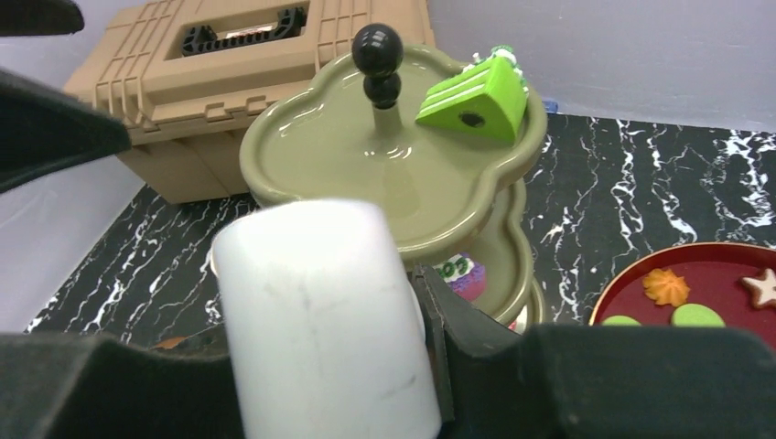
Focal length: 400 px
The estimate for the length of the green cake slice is 0.063 m.
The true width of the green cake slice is 0.043 m.
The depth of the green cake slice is 0.238 m.
